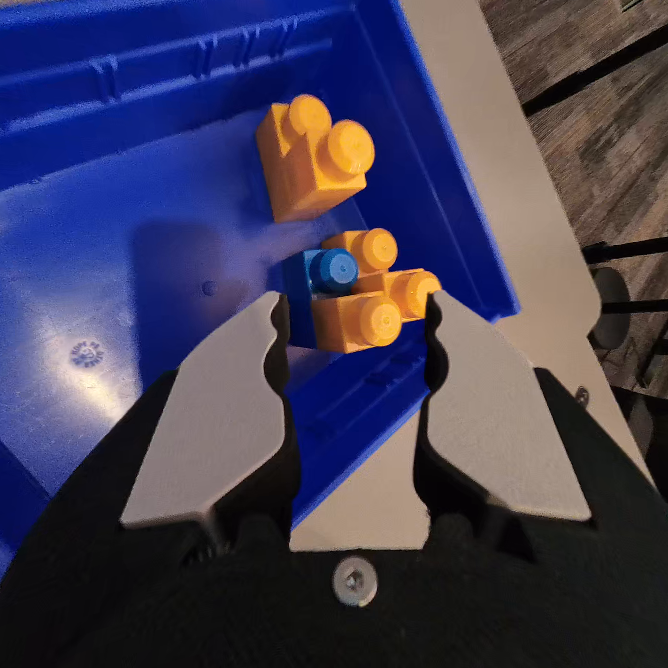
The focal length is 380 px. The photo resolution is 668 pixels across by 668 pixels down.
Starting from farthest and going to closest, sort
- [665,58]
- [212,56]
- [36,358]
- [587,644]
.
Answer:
1. [665,58]
2. [36,358]
3. [212,56]
4. [587,644]

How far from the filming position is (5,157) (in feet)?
0.594

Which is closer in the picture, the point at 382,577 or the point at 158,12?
the point at 382,577

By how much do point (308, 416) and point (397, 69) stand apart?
21.1cm

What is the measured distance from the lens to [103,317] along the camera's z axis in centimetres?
22.7

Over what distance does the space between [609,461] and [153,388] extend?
0.096m

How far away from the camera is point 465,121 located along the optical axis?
35.0 cm

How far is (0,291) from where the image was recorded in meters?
0.207

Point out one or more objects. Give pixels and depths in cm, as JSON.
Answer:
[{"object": "blue bin", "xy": [57, 169], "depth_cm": 21.0}, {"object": "small orange block", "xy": [357, 322], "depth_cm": 20.1}, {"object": "blue block", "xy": [303, 295], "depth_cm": 24.6}]

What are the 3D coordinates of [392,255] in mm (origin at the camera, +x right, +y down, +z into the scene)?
(38, -51, 239)

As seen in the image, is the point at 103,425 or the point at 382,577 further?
the point at 103,425

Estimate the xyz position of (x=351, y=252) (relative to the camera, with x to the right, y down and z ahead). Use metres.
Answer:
(0.012, -0.053, 0.240)

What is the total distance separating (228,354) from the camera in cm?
10.1

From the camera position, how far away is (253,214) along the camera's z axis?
262 millimetres

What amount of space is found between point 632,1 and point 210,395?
298.7 centimetres

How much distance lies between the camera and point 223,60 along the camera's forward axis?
19.4 centimetres

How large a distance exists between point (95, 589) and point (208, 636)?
2.0cm

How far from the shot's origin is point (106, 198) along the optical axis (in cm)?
22.5
